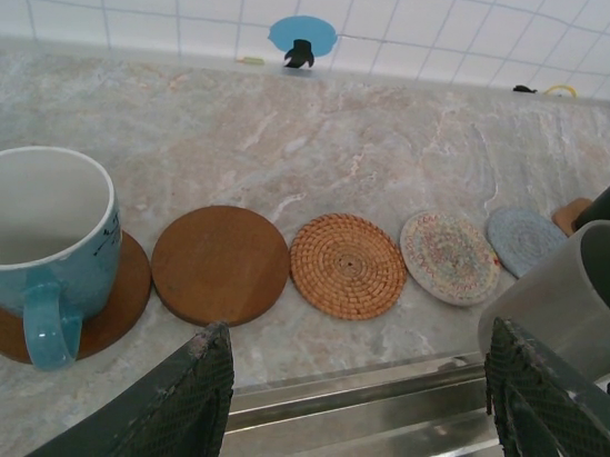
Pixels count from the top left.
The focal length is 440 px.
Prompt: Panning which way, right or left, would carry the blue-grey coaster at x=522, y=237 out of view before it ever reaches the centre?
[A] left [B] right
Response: [A]

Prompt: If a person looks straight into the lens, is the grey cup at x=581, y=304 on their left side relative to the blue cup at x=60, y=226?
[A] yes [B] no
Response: [A]

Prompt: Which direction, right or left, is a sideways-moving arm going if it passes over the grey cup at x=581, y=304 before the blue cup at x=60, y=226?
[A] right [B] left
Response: [B]

